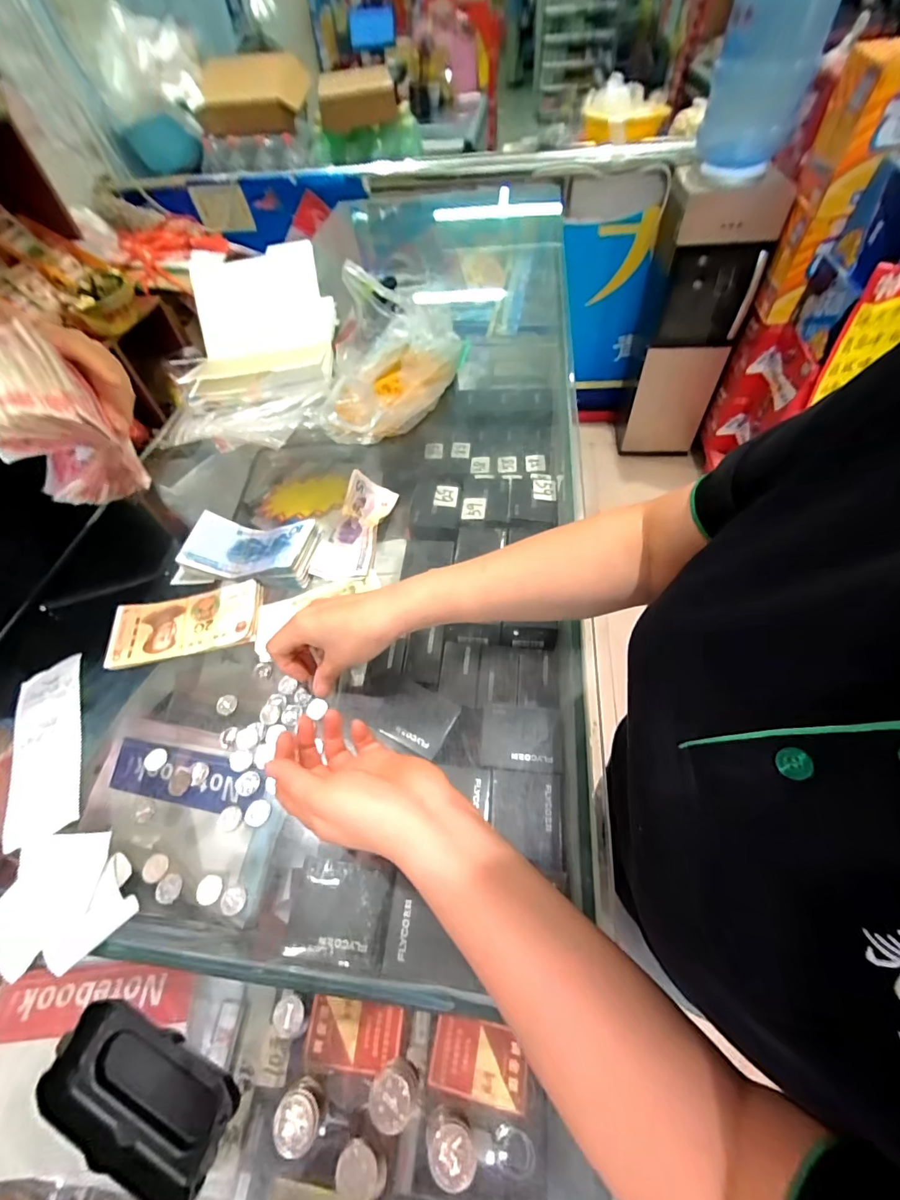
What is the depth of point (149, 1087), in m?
0.248
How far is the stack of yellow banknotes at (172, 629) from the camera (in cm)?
45.6
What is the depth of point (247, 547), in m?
0.475
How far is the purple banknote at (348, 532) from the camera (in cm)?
50.0
